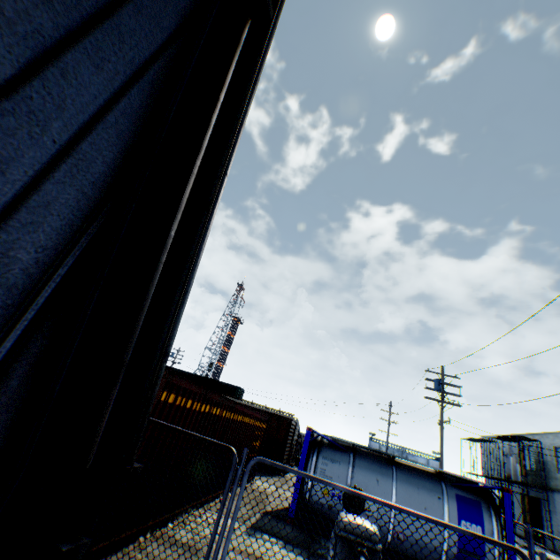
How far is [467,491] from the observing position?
32.1ft

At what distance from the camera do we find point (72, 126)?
1710 mm

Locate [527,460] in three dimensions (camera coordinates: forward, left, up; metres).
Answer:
(32.05, -27.97, -20.39)

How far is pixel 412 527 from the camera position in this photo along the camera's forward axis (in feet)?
30.5

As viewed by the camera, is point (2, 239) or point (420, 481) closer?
point (2, 239)

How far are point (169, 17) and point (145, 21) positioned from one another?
0.32 meters

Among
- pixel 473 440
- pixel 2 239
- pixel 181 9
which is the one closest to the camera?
pixel 2 239

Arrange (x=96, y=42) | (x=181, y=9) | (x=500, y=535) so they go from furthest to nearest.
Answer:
(x=500, y=535)
(x=181, y=9)
(x=96, y=42)

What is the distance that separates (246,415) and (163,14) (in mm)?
11839

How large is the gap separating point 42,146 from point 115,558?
6.46 meters

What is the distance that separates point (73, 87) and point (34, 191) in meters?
0.68

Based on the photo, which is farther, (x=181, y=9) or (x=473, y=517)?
(x=473, y=517)

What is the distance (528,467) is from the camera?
3172cm

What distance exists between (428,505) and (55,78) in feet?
43.6

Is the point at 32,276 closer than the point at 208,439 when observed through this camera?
Yes

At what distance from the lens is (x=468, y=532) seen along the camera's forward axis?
3.49 metres

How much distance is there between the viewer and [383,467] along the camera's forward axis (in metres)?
10.4

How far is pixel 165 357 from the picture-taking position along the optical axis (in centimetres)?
240

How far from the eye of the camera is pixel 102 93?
1854 mm

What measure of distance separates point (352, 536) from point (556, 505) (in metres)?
36.4

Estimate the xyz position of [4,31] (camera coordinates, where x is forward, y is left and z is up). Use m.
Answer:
(1.34, 1.31, 1.18)

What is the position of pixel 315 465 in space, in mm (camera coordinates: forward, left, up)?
(10480, -1306, -6873)

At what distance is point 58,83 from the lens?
1601mm
